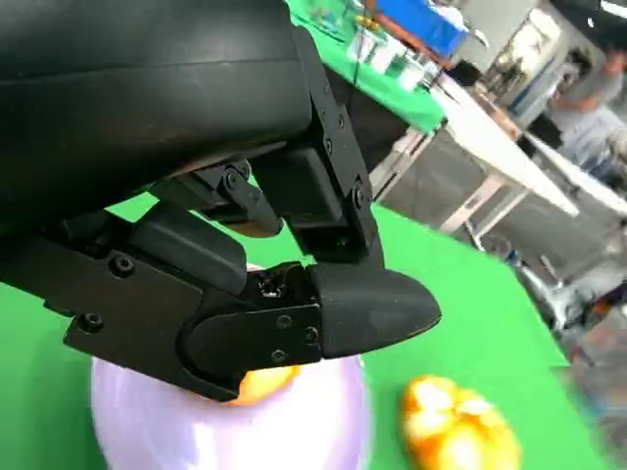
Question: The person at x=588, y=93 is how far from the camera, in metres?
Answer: 3.47 m

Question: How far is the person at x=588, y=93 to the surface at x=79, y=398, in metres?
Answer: 4.38 m

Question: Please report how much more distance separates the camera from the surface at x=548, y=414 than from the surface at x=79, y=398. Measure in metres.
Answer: 0.22 m

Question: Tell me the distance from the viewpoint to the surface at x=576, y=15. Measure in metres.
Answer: 4.67 m

